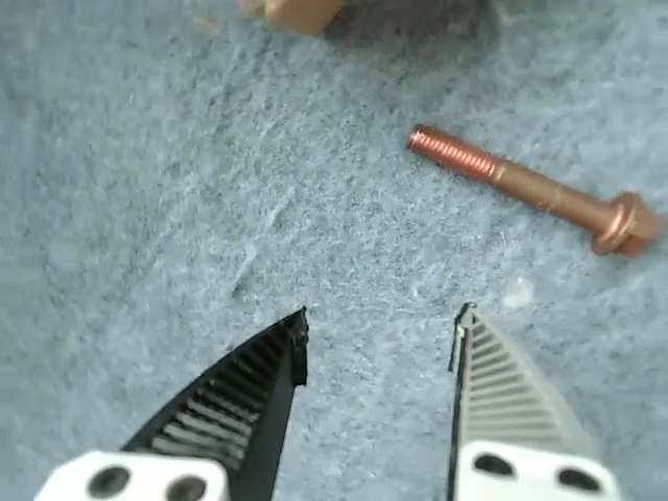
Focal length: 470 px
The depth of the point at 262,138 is 16.2 centimetres.
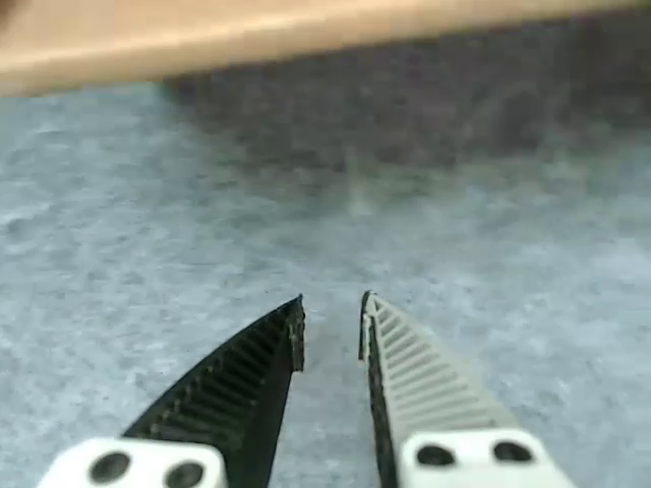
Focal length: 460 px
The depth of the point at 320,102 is 11.4 centimetres.
